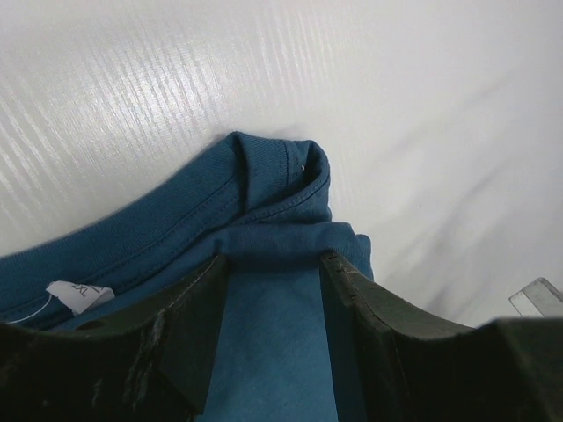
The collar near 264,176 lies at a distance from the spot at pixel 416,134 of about 5.1 inches.
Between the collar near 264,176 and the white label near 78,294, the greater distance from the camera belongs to the collar.
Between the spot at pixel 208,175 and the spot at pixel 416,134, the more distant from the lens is the spot at pixel 416,134.
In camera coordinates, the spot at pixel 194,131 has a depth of 5.4 inches.
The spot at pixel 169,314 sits 3.5 inches from the camera.
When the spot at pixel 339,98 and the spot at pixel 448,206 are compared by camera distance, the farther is the spot at pixel 448,206.
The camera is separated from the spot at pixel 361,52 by 7.2 inches.
